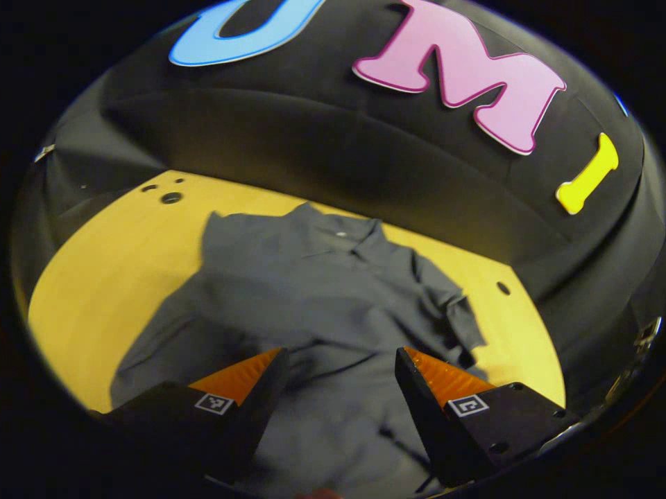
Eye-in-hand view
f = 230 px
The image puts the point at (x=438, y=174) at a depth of 37.1 centimetres.
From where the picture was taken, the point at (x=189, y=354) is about 17.7 centimetres away.
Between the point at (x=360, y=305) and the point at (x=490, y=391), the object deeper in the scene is the point at (x=360, y=305).
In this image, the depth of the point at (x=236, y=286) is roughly 27.7 centimetres.
